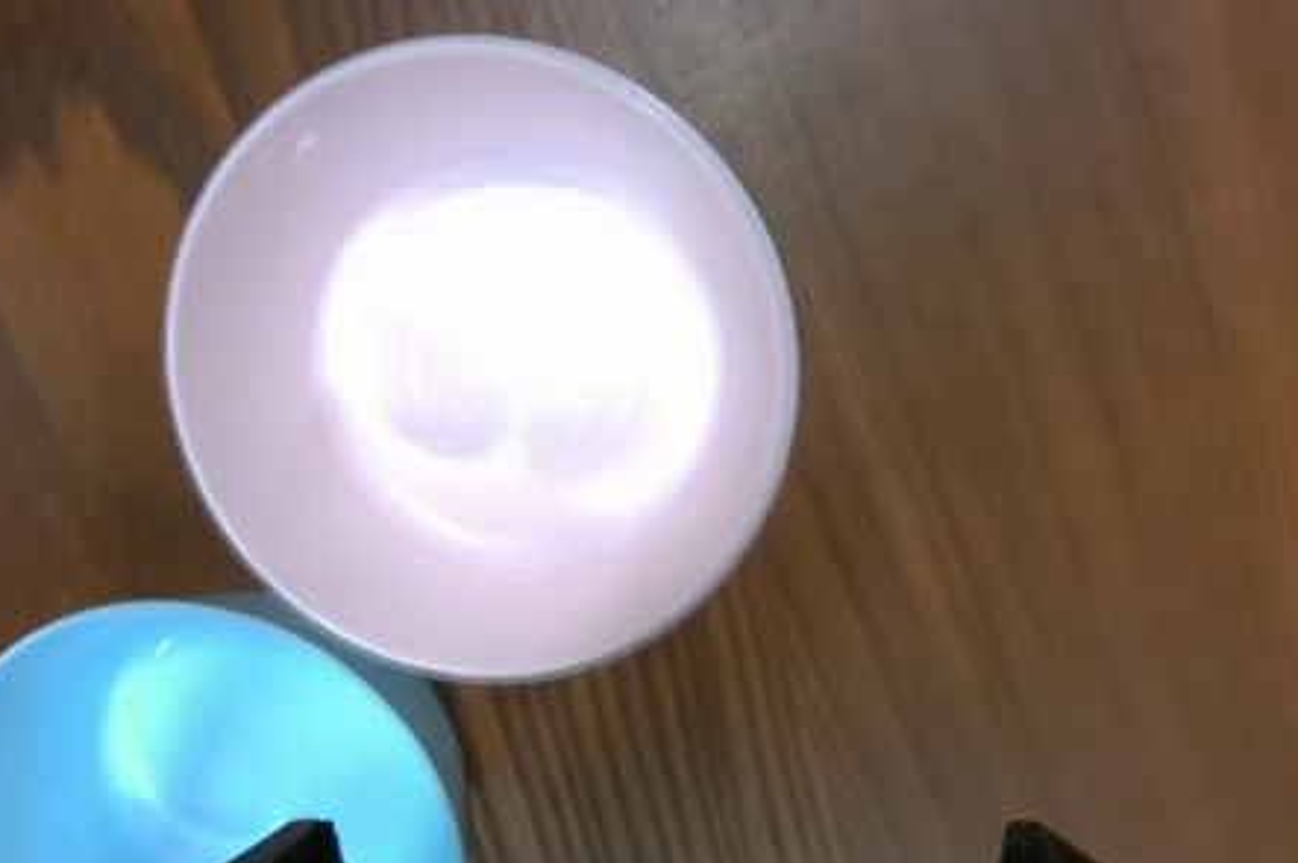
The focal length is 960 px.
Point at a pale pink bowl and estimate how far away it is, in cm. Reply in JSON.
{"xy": [486, 324], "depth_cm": 22.4}
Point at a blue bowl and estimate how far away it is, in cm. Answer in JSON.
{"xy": [160, 732], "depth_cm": 25.1}
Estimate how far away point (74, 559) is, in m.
0.242
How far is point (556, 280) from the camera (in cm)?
22.1
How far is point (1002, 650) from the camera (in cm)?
23.9
